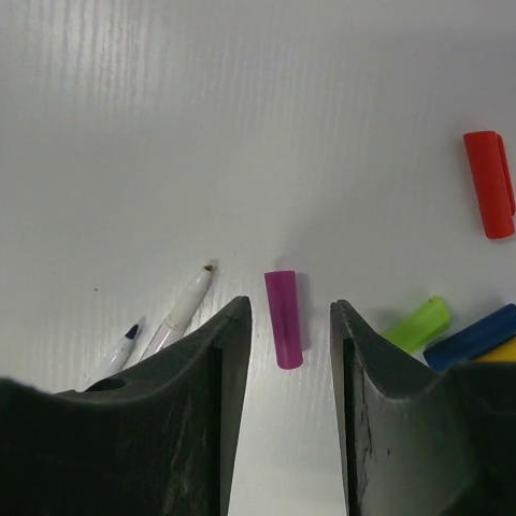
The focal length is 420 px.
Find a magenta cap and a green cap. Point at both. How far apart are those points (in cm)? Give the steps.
Magenta cap: pixel (281, 282), depth ≈ 16.8 cm
Green cap: pixel (429, 321), depth ≈ 17.0 cm
Difference in the image plane ≈ 6.2 cm
Depth difference = 17.0 - 16.8 = 0.2 cm
Straight-line distance = sqrt(difference in the image plane^2 + depth difference^2) = sqrt(6.2^2 + 0.2^2) = 6.2 cm
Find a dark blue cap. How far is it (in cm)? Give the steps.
Pixel: (503, 325)
Edges: (468, 327), (482, 353)
Size in the image = sqrt((482 - 468)^2 + (353 - 327)^2) = 30 px
True size ≈ 1.1 cm
Distance = focal length * true size / size in the image = 420 * 1.1 / 30 = 15.4 cm
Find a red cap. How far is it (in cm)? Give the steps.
Pixel: (484, 145)
Edges: (481, 131), (505, 237)
Size in the image = sqrt((505 - 481)^2 + (237 - 131)^2) = 109 px
True size ≈ 4.1 cm
Distance = focal length * true size / size in the image = 420 * 4.1 / 109 = 15.8 cm
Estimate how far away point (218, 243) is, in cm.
17.7
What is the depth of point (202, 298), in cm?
18.1
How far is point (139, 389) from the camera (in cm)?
7.1
